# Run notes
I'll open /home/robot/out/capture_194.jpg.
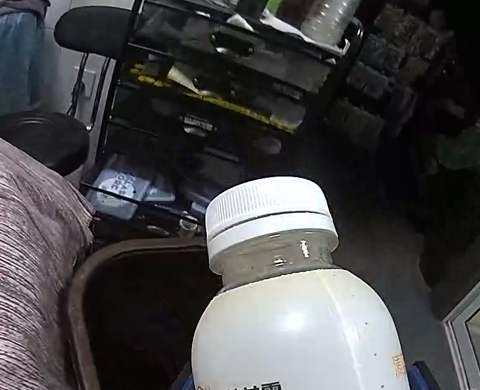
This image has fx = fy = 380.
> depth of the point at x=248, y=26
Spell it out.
twenty-one inches
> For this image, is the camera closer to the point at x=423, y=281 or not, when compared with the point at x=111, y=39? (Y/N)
N
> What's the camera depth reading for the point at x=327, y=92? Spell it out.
twenty-three inches
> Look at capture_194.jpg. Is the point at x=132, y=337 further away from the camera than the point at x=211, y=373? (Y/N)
Y
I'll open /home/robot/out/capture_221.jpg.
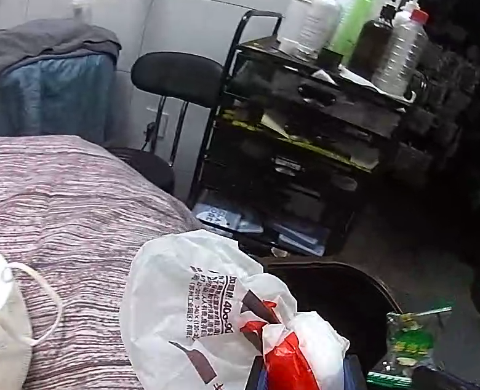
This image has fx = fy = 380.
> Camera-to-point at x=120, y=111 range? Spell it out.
fifty inches
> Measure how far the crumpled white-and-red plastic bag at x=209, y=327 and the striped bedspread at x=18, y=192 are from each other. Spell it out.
ten inches
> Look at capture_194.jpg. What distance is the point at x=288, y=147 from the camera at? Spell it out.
twenty-six inches
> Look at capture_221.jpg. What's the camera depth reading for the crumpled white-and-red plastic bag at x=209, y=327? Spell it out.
five inches
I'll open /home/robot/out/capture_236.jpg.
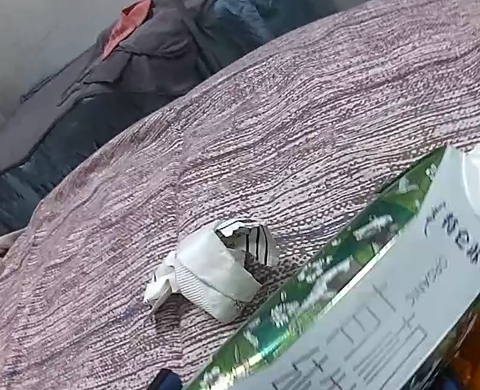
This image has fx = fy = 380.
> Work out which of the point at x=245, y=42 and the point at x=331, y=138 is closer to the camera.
the point at x=331, y=138
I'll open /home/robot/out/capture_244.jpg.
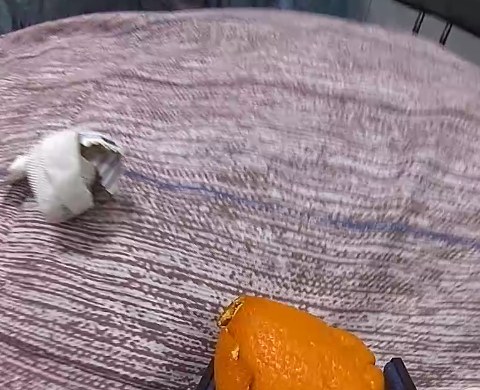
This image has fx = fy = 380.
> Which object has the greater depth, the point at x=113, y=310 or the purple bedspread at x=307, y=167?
the purple bedspread at x=307, y=167
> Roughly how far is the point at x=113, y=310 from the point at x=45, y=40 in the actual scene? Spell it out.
twelve inches
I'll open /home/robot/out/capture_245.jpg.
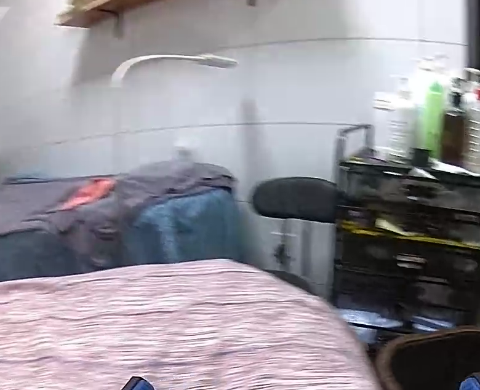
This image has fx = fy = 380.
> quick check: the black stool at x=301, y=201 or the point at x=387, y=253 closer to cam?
the point at x=387, y=253
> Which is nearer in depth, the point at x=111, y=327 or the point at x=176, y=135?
the point at x=111, y=327
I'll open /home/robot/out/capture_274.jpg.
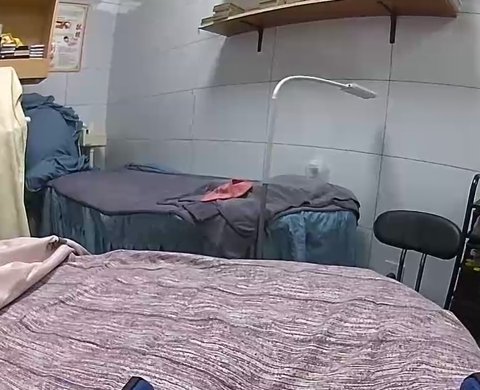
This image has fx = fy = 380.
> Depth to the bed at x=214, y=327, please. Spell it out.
sixteen inches
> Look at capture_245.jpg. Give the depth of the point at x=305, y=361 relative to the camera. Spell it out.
twelve inches
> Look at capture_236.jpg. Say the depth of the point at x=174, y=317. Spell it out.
seven inches
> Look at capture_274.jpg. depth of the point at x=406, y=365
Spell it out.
thirteen inches
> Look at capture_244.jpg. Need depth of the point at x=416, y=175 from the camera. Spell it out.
seven inches
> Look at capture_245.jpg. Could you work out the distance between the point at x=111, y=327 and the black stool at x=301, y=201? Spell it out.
thirty-one inches
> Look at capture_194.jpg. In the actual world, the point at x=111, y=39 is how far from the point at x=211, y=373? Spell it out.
thirty-six inches
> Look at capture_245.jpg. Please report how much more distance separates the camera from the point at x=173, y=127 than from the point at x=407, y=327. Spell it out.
thirty-two inches
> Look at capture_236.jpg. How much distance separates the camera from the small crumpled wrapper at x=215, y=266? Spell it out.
five inches
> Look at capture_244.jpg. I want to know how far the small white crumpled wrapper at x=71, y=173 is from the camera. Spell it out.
five inches
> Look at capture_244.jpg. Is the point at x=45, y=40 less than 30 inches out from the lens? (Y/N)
Y
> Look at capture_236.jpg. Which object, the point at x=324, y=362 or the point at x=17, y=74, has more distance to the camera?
the point at x=17, y=74
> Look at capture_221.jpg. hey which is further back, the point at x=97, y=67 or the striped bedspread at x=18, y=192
the point at x=97, y=67
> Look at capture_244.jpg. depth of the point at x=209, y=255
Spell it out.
six inches
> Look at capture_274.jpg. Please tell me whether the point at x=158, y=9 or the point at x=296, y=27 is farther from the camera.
the point at x=158, y=9
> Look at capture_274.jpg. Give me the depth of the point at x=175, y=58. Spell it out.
ninety inches
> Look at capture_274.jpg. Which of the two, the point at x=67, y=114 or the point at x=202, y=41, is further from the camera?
the point at x=67, y=114
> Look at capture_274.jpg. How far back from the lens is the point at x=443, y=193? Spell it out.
forty-seven inches
